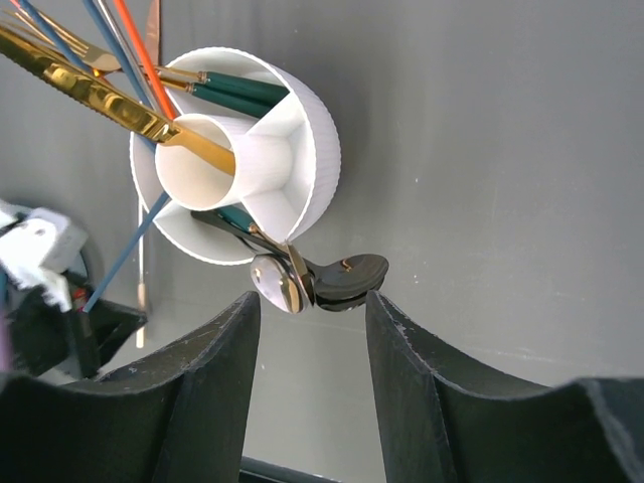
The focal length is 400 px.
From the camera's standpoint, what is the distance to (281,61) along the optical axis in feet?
1.11

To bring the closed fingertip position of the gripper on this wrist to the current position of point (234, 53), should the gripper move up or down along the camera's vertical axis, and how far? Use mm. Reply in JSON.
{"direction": "up", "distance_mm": 145}

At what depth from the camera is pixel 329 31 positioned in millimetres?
323

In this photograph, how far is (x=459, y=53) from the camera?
0.978 ft

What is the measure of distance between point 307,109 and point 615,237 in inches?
9.76

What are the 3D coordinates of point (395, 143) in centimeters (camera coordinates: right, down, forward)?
(6.1, -8.4, 32.7)

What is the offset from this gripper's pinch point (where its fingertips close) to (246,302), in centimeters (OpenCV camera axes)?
(-2.1, -0.2, -2.3)

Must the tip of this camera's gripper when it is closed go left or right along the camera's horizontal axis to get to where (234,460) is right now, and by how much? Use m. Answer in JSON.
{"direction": "left", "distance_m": 0.019}

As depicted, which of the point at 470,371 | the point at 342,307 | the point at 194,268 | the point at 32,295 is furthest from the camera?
the point at 194,268

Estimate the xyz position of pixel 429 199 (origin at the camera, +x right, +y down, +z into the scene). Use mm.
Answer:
(90, -38, 329)

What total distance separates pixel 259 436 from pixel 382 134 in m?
0.35

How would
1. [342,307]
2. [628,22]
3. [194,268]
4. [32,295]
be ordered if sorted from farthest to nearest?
[194,268], [32,295], [628,22], [342,307]

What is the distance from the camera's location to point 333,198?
0.35 meters

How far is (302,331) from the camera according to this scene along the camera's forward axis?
0.40 meters

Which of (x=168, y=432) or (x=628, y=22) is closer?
(x=168, y=432)

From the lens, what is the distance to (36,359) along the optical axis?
31.1 cm

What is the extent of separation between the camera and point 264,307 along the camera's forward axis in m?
0.40

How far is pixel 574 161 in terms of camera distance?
0.954 ft

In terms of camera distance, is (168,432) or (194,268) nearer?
(168,432)

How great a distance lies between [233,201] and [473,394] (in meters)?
0.23

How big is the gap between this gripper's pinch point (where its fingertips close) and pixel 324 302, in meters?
0.06

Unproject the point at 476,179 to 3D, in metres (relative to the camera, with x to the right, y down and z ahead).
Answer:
(0.124, -0.052, 0.314)

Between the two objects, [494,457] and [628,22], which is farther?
[628,22]

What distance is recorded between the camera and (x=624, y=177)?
284mm

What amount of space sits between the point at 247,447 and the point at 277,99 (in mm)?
382

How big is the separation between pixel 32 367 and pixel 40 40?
0.802ft

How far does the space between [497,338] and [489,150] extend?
0.16m
